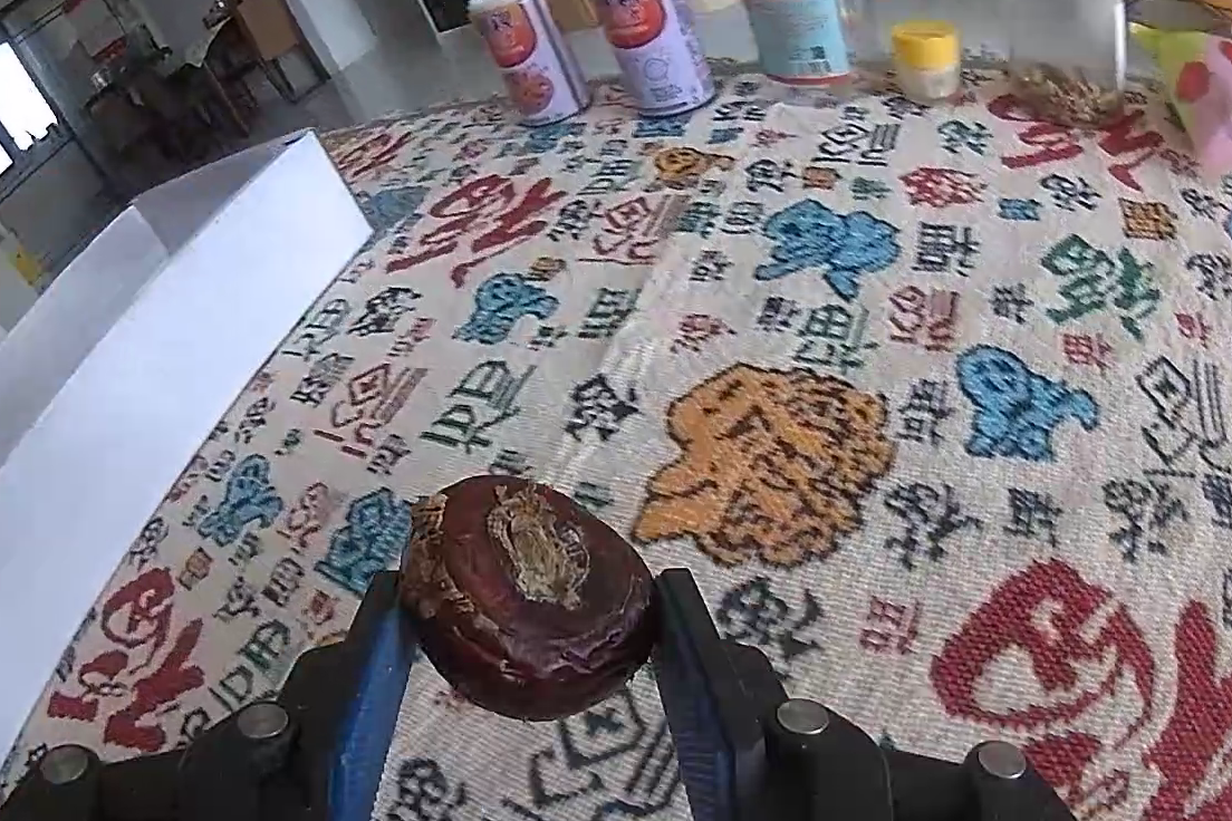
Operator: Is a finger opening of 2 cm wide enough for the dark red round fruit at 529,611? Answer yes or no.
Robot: No
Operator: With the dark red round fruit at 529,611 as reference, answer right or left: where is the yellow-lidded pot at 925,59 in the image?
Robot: Right
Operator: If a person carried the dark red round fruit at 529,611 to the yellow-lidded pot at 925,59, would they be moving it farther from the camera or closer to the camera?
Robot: Farther
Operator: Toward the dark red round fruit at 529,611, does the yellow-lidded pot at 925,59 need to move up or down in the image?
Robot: Down
